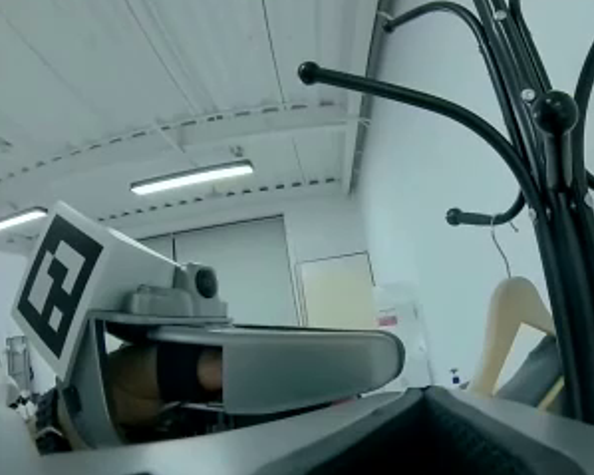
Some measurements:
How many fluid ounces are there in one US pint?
16 US fluid ounces
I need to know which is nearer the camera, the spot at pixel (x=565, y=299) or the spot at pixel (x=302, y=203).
The spot at pixel (x=565, y=299).
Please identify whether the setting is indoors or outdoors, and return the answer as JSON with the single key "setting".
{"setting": "indoors"}
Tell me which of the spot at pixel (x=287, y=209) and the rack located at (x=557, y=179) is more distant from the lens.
The spot at pixel (x=287, y=209).
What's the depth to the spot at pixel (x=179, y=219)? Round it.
Around 4.6 m.
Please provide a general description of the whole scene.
The photo shows a room with pale walls and a white ceiling fitted with elongated lights. A coat stand with curved arms stands on the right, holding a light wooden hanger with a dark garment. In the foreground on the left is a grey device bearing a black and white square marker, with part of a person's arm or hand visible behind it.
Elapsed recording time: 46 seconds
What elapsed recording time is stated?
46 seconds
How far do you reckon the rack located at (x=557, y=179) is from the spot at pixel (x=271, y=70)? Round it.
Around 2.3 m.
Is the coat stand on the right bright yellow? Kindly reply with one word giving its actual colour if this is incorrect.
Black
